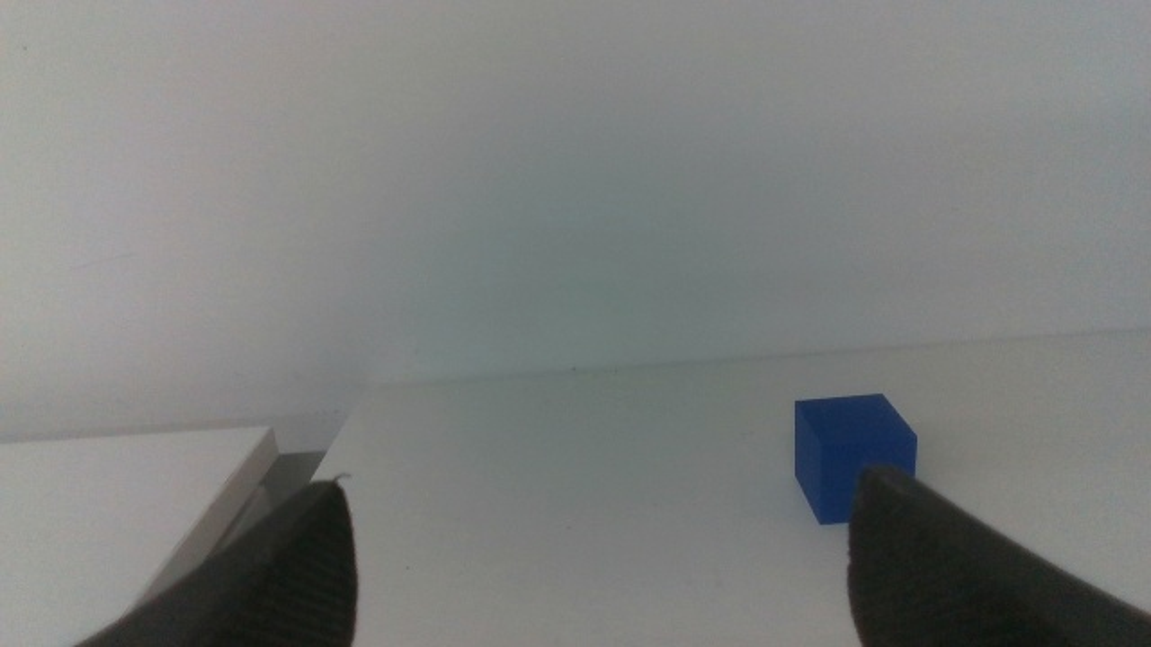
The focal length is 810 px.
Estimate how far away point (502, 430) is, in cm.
58.7
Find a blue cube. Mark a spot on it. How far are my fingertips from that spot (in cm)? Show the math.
Where the fingertips would meet: at (610, 523), depth ≈ 11.9 cm
Blue cube: at (853, 432), depth ≈ 44.0 cm
Forward = object depth - fingertip depth = 44.0 - 11.9 = 32.1 cm
Right of the fingertips ≈ 14.1 cm
Down from the fingertips ≈ 2.8 cm
Total distance = sqrt(forward^2 + right^2 + down^2) = sqrt(32.1^2 + 14.1^2 + 2.8^2) = 35.2 cm
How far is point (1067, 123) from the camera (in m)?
0.584
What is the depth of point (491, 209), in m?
0.621
